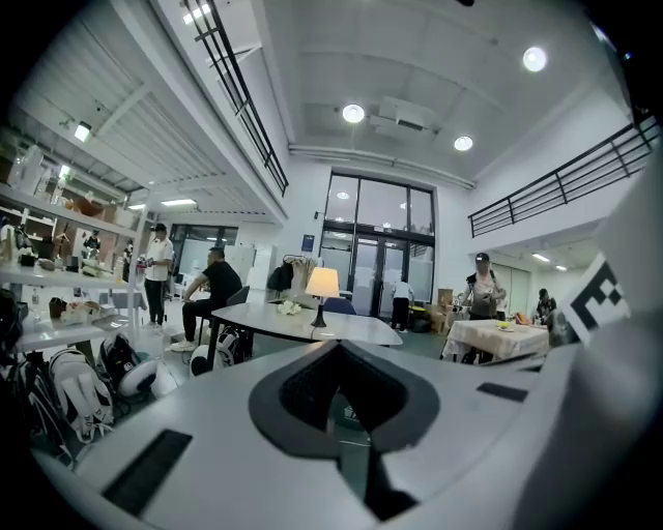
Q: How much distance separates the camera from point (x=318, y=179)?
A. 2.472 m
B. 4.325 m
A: B
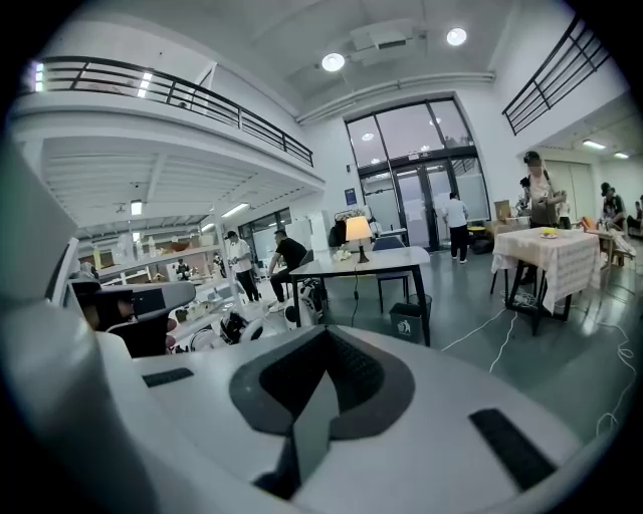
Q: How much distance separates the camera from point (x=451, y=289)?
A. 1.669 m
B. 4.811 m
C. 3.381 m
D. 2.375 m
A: A
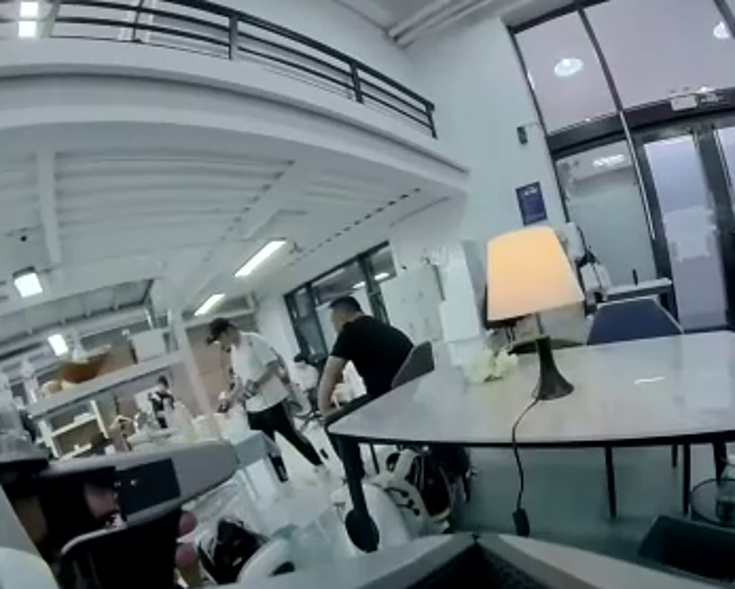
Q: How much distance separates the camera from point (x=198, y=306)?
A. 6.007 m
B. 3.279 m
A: A
